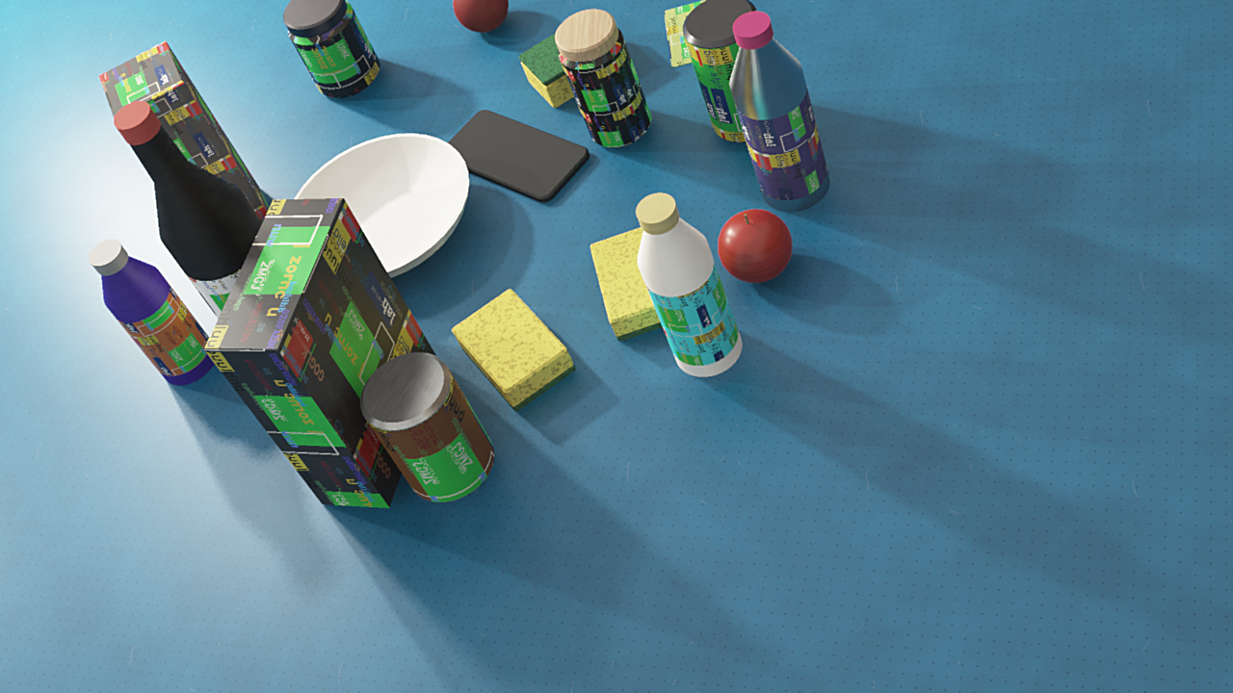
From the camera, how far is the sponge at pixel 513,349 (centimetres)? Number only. 133
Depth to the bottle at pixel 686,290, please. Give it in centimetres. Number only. 121
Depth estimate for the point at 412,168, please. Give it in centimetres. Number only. 153
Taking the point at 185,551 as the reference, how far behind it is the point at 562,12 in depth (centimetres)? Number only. 31
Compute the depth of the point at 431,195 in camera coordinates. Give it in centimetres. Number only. 151
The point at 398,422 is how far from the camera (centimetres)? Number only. 121
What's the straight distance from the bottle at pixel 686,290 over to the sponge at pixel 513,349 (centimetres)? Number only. 19
